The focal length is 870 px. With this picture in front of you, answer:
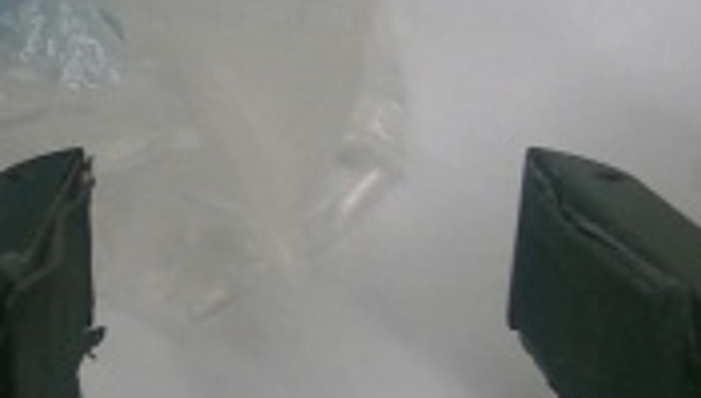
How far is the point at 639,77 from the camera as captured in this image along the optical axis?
0.242 metres

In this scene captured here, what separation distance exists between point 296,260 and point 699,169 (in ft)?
0.326

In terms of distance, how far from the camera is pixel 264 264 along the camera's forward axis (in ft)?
0.677

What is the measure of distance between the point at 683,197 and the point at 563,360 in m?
0.137

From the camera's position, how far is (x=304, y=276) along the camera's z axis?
0.204m

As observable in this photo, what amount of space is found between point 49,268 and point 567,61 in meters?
0.197

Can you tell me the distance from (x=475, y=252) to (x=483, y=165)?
2.7 cm

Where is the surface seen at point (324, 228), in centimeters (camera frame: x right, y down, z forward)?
(-0.7, 0.7, 21.2)

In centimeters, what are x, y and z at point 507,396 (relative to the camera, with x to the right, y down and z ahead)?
(3.1, 4.0, 18.5)

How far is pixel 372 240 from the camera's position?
0.211 meters

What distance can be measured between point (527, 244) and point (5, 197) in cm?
5.6

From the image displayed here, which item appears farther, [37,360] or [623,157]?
[623,157]

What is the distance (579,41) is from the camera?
0.253 meters

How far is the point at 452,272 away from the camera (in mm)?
204

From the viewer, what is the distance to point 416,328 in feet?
0.641

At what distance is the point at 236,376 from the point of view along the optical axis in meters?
0.188

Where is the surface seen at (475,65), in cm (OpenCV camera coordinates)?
(3.4, -3.7, 24.8)

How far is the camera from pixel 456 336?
7.63 inches

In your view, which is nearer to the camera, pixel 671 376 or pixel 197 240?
pixel 671 376

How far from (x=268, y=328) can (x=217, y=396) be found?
1.9 centimetres

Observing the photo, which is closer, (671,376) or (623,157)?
(671,376)
